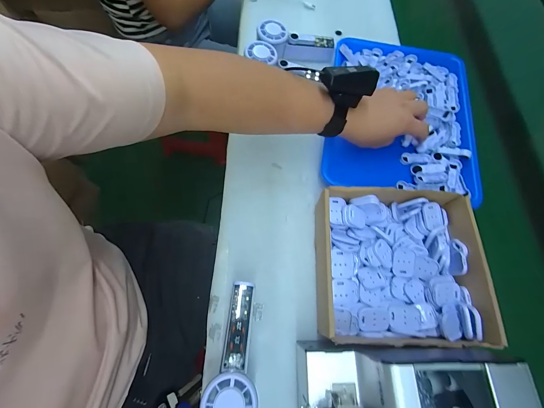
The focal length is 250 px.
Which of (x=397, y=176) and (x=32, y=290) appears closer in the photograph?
(x=32, y=290)

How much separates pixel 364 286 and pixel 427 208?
0.145 m

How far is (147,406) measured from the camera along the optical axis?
353 millimetres

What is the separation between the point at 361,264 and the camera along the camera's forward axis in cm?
36.0

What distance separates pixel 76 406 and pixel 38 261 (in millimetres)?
154

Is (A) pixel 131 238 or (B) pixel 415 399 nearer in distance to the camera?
(B) pixel 415 399

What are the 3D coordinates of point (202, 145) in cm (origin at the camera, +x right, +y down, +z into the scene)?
(-33.5, -28.1, 122.3)

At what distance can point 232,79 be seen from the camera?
300 mm

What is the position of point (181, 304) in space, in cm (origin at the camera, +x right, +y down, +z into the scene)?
(-14.5, 16.1, 40.6)

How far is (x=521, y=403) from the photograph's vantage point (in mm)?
204

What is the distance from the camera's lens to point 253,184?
0.411m

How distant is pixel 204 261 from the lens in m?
0.432

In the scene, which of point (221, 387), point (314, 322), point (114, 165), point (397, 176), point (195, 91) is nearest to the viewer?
point (221, 387)

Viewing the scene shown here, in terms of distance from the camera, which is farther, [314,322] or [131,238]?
[131,238]

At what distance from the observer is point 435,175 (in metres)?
0.413

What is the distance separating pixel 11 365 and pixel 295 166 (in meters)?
0.384

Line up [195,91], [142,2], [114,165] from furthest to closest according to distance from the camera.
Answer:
[114,165] → [142,2] → [195,91]

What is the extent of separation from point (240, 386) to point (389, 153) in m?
0.411

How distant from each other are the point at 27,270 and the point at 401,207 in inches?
16.62

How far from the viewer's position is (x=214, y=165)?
127.7cm

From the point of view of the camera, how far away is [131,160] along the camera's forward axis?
1179mm

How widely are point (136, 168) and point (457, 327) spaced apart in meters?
1.278

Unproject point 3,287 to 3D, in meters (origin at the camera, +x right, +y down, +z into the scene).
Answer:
(-0.196, 0.061, 0.185)
